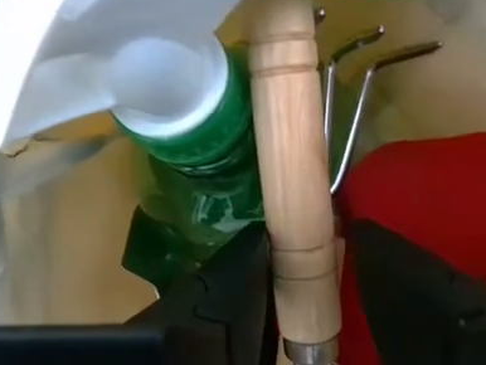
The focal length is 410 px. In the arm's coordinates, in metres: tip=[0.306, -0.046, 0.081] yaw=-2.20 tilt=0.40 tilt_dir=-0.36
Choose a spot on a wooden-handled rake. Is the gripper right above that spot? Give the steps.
Wooden-handled rake: at (291, 121)
Where the gripper would land: (306, 234)
Gap right in the image ≈ -0.003 m
Gap up in the image ≈ 0.028 m
Image right, in the arm's axes = (cos(yaw), sin(yaw)) = (cos(-2.20), sin(-2.20)) = (-0.589, -0.808)
Image up, in the arm's axes = (-sin(yaw), cos(yaw)) = (0.808, -0.589)
Move = gap right · image right + gap up · image up = -0.003 · (-0.589, -0.808) + 0.028 · (0.808, -0.589) = (0.024, -0.014) m
Goal = tip + move = (0.306, -0.046) + (0.024, -0.014) = (0.330, -0.060) m
Distance to move = √(0.024² + (-0.014)²) = 0.028 m
Lined up (within 0.02 m)? 0.028 ≥ 0.02, so no
